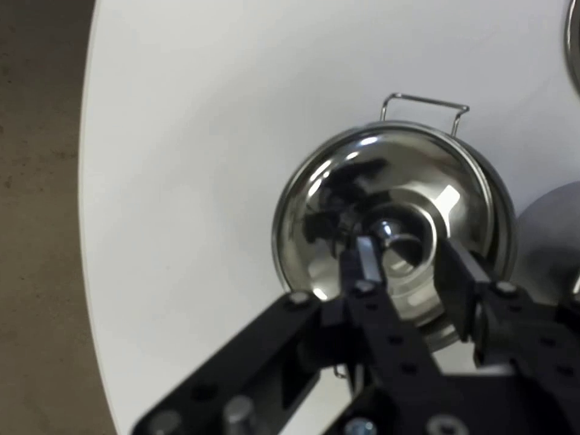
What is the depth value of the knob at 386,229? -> It's 0.177 m away.
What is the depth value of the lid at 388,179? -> It's 0.178 m away.
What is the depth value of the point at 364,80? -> It's 0.213 m away.
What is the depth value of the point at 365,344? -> It's 0.102 m away.
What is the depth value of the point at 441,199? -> It's 0.176 m away.
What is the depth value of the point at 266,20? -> It's 0.210 m away.
